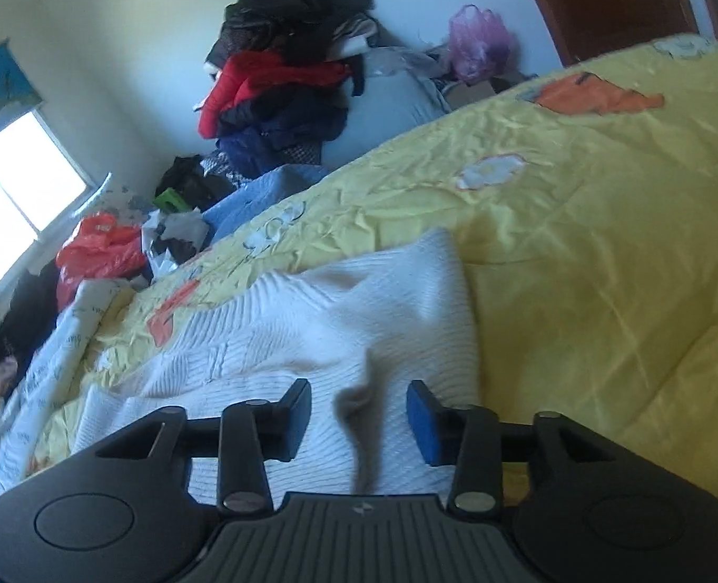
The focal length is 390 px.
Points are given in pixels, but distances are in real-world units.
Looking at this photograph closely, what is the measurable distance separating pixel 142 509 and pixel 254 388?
17.4cm

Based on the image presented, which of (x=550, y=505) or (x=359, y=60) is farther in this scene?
(x=359, y=60)

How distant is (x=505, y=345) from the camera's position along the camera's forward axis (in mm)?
179

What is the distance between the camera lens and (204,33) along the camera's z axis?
1.771 metres

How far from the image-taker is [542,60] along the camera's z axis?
5.058 feet

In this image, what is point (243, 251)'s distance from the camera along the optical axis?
50.4 centimetres

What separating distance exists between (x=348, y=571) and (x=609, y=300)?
17.1cm

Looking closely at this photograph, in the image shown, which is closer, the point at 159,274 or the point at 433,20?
the point at 159,274

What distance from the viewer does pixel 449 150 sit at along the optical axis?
0.373 metres

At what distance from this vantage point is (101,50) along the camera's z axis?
1880 mm

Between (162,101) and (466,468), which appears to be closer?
(466,468)

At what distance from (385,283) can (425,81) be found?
1.505m

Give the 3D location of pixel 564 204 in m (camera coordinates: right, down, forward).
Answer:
(0.132, -0.056, 0.221)

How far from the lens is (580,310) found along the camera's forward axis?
0.166 metres

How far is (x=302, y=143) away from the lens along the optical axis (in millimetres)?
1419

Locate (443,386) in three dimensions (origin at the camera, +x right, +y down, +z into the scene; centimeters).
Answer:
(3.6, 4.0, 15.8)

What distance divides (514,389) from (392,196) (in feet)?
0.784

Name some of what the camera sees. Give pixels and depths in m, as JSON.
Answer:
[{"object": "bedspread", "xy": [603, 259], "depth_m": 0.176}]
